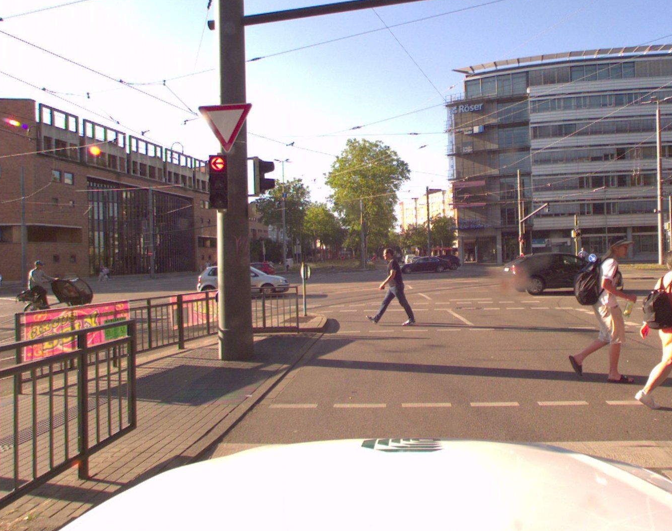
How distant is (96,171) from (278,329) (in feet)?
213

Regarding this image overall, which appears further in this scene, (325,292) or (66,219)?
(66,219)

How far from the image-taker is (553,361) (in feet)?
22.2

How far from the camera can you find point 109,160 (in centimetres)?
7092

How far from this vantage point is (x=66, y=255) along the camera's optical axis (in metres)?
62.2

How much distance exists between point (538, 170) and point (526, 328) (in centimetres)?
5334

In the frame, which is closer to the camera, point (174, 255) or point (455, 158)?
point (455, 158)

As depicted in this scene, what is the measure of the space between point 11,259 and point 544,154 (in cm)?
6204

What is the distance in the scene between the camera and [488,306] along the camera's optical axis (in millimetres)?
14095

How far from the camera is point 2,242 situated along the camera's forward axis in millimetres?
65861

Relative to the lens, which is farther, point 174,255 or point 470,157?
point 174,255

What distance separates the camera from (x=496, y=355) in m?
7.22

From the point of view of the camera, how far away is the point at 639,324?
4592 millimetres

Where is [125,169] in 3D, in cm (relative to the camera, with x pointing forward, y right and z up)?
(7218, -2892, 1333)

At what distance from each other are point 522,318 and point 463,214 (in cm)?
5229

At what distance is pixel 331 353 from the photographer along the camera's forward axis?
794cm

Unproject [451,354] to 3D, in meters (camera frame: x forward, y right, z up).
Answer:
(7.44, 1.85, -1.38)

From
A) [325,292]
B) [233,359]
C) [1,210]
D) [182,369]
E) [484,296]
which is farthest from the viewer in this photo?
[1,210]

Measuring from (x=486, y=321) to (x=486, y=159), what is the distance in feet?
179

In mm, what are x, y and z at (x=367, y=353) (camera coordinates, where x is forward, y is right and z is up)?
(7966, 583, -1419)

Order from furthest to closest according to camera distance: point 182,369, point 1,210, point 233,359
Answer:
1. point 1,210
2. point 233,359
3. point 182,369

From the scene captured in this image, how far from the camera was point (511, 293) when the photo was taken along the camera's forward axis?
59.5 feet

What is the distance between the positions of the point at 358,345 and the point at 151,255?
2374 inches
